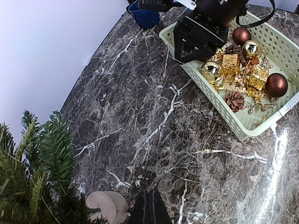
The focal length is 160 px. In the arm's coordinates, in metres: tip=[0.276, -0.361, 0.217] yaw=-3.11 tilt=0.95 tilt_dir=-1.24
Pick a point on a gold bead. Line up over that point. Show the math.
Gold bead: at (208, 151)
Going straight down, the gripper lands at: (190, 189)
Gap right in the image: about 0.037 m
Gap up in the image: about 0.067 m
Image right, in the arm's axes = (cos(yaw), sin(yaw)) = (cos(-3.11), sin(-3.11)) = (-1.000, -0.032)
Image up, in the arm's axes = (-sin(yaw), cos(yaw)) = (0.032, -1.000)
Move = gap right * image right + gap up * image up = 0.037 * (-1.000, -0.032) + 0.067 * (0.032, -1.000) = (-0.035, -0.068) m
New position = tip + move = (0.276, -0.361) + (-0.035, -0.068) = (0.241, -0.429) m
Length of the move = sqrt((-0.035)^2 + (-0.068)^2) = 0.076 m
Already lined up (within 0.02 m)? 0.076 >= 0.02, so no
